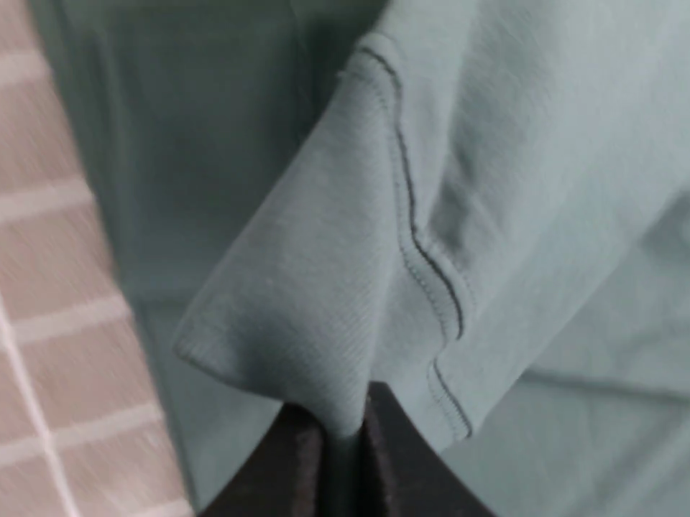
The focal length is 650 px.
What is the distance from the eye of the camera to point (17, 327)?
0.196 meters

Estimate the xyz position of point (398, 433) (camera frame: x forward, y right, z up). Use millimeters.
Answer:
(93, 8, -25)

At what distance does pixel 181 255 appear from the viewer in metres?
0.203

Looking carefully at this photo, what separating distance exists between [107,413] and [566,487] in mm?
174

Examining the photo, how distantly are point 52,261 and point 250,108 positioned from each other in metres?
0.076

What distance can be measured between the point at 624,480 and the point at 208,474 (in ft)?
0.529

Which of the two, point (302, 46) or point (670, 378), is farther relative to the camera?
point (670, 378)

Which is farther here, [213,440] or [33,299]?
[213,440]

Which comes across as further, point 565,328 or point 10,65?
point 565,328

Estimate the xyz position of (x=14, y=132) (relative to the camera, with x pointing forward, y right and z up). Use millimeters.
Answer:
(185, -95, 36)

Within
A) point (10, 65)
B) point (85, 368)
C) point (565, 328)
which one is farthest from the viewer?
point (565, 328)

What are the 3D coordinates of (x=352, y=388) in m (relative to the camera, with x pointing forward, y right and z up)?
(0.107, 0.001, -0.021)

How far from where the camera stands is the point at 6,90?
18.2 cm

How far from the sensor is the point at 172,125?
0.638 ft

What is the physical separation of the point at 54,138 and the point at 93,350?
2.61 inches

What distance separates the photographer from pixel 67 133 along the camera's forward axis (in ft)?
0.616

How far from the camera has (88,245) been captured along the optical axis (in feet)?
0.642

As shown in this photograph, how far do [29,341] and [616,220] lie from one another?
0.206m

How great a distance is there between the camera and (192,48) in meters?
0.191

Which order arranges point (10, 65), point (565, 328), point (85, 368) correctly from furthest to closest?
point (565, 328), point (85, 368), point (10, 65)

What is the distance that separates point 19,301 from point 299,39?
0.381 feet

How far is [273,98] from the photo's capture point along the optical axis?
19.8cm

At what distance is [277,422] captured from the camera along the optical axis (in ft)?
0.318
